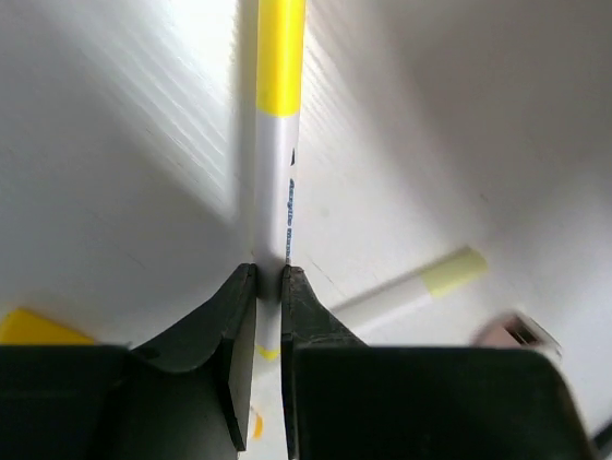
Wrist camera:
distance from camera to pixel [558, 205]? Give it in millimetres. Roughly is fine.
209
Give me the depth of pixel [346, 267]. Give it in millimetres. Roughly is fine.
181
If you stretched a string from pixel [558, 205] straight to pixel [563, 173], how long would it be? Give it in millimetres. Roughly is fine.
18
Work out how much farther pixel [272, 427] lies from the camera than pixel [3, 315] does. Give it in millimetres. Roughly is fine.
81
Which has the larger distance to the camera, pixel [371, 149] or pixel [563, 173]?
pixel [563, 173]
How far does pixel [307, 167] lie from the point of view of this shot? Give it in millimetres. Roughly is fine.
152
How far off is pixel [307, 167] from pixel [371, 149]? Give it in millimetres. Roughly is fine.
25
Please estimate how far pixel [272, 427] lies from pixel [346, 267]. Give it in millimetres. Roughly is fine.
101
